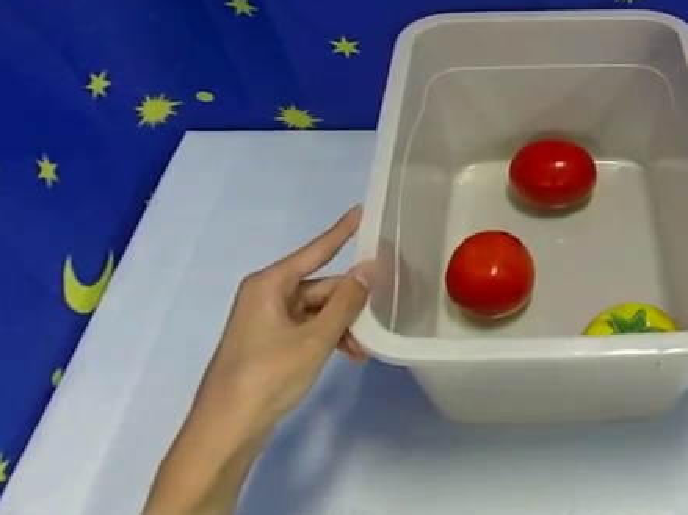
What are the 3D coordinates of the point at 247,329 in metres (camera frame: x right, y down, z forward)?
(-0.043, 0.037, 0.396)

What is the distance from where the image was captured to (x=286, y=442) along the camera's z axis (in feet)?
1.872

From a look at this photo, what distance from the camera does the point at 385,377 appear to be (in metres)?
0.584

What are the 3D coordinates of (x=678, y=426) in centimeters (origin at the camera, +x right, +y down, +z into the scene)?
(23.1, 13.6, 50.6)

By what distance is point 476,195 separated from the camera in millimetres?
664

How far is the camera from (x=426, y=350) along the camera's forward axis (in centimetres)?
40.4

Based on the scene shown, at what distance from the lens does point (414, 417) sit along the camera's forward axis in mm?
558

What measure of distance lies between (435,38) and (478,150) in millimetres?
145

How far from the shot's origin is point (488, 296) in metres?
0.561

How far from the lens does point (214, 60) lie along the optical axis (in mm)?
700

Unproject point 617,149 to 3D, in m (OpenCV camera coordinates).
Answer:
(0.243, -0.105, 0.635)

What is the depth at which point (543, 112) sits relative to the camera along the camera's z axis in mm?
635

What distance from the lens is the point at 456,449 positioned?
1.763 feet

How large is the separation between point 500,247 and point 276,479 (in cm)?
22.7

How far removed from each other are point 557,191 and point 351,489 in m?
0.298

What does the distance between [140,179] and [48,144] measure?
0.124 meters
